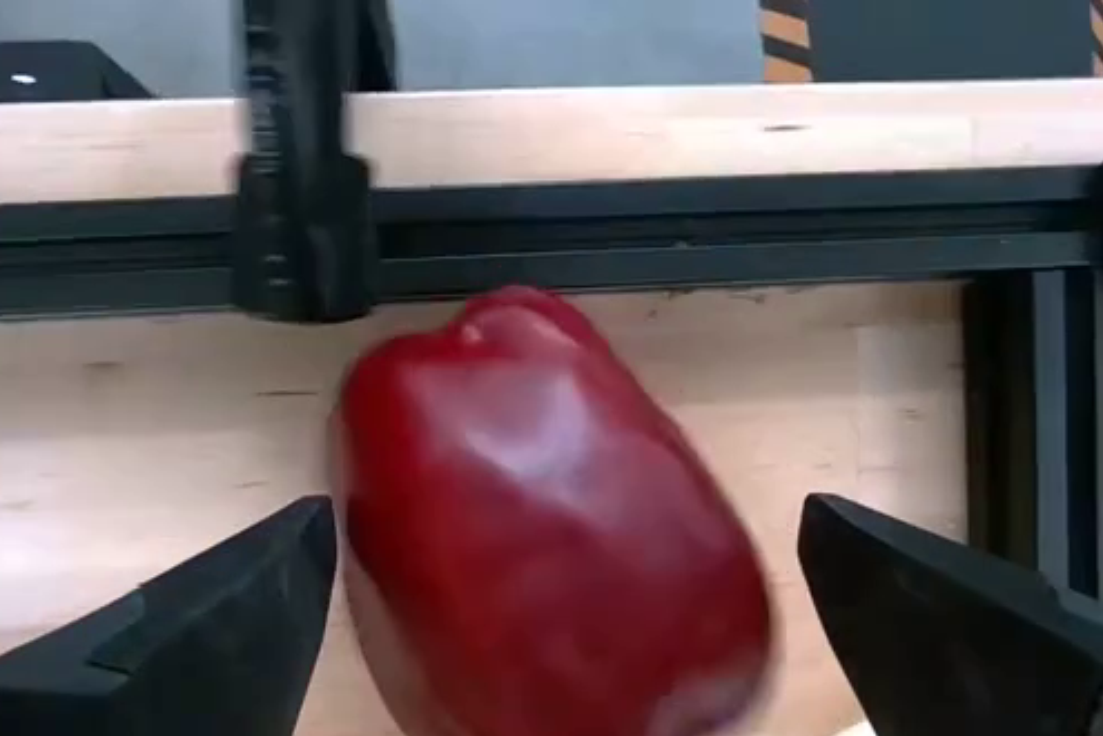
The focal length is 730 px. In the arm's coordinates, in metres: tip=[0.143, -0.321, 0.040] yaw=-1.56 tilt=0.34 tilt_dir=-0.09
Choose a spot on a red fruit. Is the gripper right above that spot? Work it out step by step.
Red fruit: pixel (547, 567)
Going straight down, the gripper lands at: (585, 527)
Gap right in the picture ≈ -0.006 m
Gap up in the picture ≈ -0.003 m
Picture right, in the arm's axes = (cos(yaw), sin(yaw)) = (cos(-1.56), sin(-1.56)) = (0.011, -1.000)
Picture up, in the arm's axes = (-sin(yaw), cos(yaw)) = (1.000, 0.011)
Move = gap right × picture right + gap up × picture up = -0.006 × (0.011, -1.000) + (-0.003) × (1.000, 0.011) = (-0.003, 0.006) m
Goal = tip + move = (0.143, -0.321) + (-0.003, 0.006) = (0.140, -0.315) m
Distance to move = √((-0.003)² + 0.006²) = 0.007 m
Lined up (within 0.02 m)? 0.007 < 0.02, so yes
